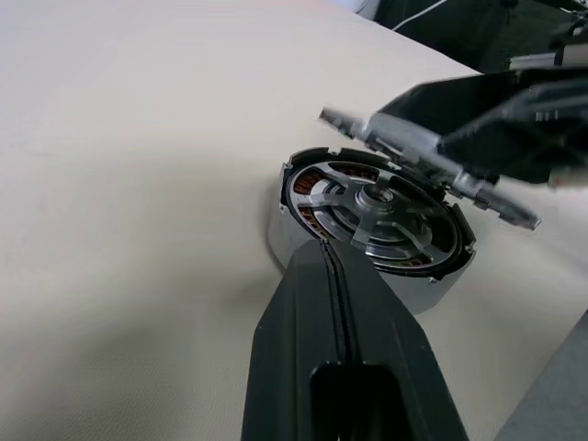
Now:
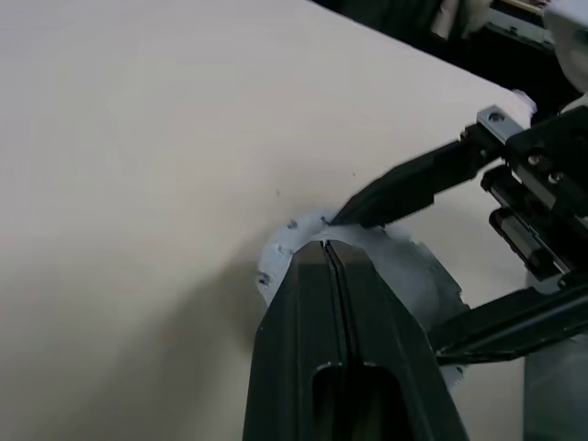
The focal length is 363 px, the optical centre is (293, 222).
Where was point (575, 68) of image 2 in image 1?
out of view
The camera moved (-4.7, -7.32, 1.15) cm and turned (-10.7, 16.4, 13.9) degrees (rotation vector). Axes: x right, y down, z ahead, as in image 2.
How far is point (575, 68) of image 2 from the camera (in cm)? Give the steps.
Match in image 1: out of view, so can't triangulate
Estimated depth ≈ 11.7 cm
